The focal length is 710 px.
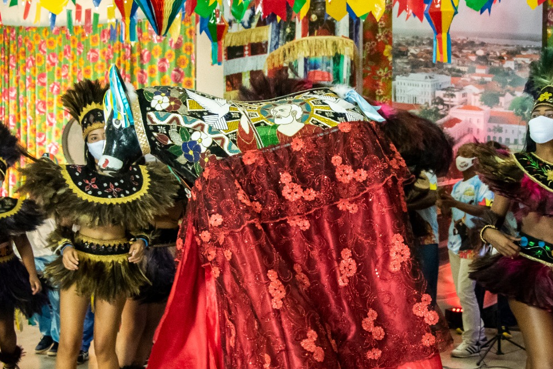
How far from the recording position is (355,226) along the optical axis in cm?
265

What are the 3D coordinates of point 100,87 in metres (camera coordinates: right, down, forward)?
(-0.94, -0.52, 3.76)

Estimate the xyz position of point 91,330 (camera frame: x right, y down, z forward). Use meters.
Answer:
(-1.30, 1.02, 4.99)

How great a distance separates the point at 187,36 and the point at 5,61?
2199 millimetres

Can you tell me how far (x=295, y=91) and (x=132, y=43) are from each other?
4733 millimetres

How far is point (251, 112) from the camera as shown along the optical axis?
260 cm

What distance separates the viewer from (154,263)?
4.02m

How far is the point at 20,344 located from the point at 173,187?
104 inches

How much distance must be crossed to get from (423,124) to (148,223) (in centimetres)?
149

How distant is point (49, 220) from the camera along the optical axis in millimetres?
5691

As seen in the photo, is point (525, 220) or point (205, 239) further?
point (525, 220)

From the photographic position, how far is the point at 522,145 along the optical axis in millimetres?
6283

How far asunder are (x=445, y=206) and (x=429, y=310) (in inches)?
117

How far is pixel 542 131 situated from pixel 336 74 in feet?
10.8

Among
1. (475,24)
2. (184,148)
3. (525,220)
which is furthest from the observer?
(475,24)

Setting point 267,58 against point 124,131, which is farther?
point 267,58

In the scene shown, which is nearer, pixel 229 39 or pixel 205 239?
pixel 205 239

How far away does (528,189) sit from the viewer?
310 cm

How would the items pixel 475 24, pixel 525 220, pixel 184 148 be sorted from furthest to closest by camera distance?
pixel 475 24, pixel 525 220, pixel 184 148

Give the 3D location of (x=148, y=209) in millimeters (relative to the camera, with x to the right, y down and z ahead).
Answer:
(-629, 123, 3477)

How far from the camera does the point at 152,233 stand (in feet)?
12.8

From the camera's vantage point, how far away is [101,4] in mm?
7545

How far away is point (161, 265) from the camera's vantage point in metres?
4.05
